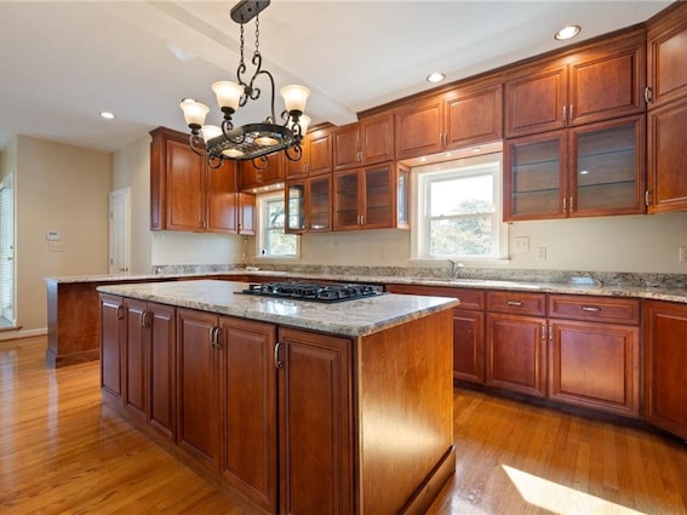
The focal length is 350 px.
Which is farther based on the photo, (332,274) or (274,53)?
(332,274)

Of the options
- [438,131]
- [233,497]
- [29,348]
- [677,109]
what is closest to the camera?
[233,497]

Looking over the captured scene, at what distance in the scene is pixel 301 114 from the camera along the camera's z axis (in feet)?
7.06

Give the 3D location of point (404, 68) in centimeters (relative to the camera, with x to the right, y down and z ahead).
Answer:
(51, -162, 304)

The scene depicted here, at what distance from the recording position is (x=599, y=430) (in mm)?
2359

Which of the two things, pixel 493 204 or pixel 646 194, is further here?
pixel 493 204

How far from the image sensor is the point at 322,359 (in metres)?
1.27

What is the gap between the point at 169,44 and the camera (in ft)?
8.56

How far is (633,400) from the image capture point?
2.36m

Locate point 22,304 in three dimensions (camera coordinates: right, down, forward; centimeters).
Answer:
(-434, 64, 459)

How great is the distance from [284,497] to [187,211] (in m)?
4.11

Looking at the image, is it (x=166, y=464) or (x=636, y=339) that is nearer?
(x=166, y=464)

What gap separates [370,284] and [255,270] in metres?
2.42

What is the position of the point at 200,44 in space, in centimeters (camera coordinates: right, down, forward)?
(-102, -152, 247)

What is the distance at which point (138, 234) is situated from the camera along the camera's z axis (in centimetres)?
486

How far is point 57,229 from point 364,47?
16.3 ft

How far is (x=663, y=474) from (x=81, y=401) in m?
3.78

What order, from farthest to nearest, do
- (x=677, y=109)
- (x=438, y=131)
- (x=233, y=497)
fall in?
(x=438, y=131)
(x=677, y=109)
(x=233, y=497)

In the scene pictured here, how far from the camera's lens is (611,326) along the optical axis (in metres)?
2.41

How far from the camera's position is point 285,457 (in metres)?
1.39

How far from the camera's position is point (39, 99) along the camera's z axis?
3.52 m

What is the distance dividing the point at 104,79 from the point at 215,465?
11.1 feet

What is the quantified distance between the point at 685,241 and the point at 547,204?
2.96ft
